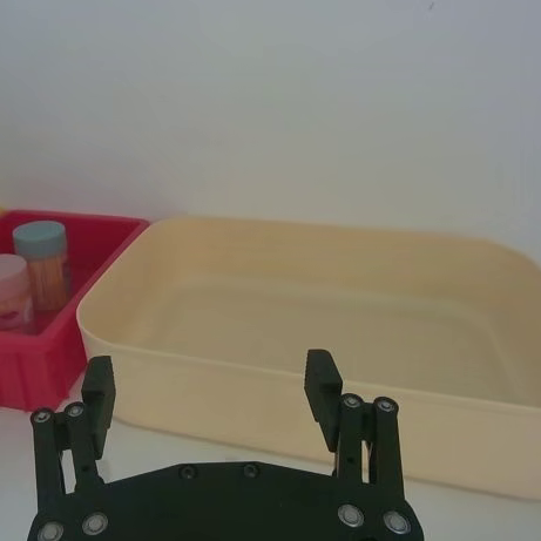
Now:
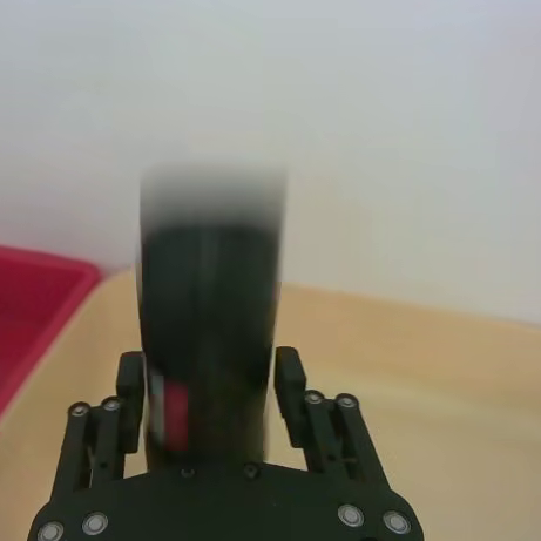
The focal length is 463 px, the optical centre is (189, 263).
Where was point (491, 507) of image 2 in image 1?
[408, 331]
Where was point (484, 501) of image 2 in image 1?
[404, 329]
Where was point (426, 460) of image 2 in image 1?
[366, 312]
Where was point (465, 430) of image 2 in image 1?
[393, 298]
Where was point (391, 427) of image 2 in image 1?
[342, 298]
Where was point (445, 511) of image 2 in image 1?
[378, 334]
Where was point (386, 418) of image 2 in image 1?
[339, 294]
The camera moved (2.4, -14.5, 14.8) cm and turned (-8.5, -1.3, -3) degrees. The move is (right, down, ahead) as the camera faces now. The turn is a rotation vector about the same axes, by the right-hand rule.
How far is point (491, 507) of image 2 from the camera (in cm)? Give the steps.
Match in image 1: (408, 331)
Lens distortion: small
Without the rotation = (408, 331) rotated by (8.5, 1.3, 3) degrees = (416, 274)
Parallax in y = 274 - 507 = -233 px
Pixels from centre = 274 - 263 = 11 px
Depth = (focal length × move down - pixels from centre × move ahead) / parallax = (463 × (-14.5) - 11 × 14.8) / (-233) = (-6713.5 - 162.8) / (-233) = -6876.3 / (-233) = 29.5 cm
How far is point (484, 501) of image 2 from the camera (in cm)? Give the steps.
Match in image 1: (404, 329)
Lens distortion: small
Without the rotation = (404, 329) rotated by (8.5, 1.3, 3) degrees = (412, 272)
Parallax in y = 272 - 501 = -229 px
Pixels from centre = 272 - 263 = 9 px
Depth = (focal length × move down - pixels from centre × move ahead) / parallax = (463 × (-14.5) - 9 × 14.8) / (-229) = (-6713.5 - 133.2) / (-229) = -6846.7 / (-229) = 29.9 cm
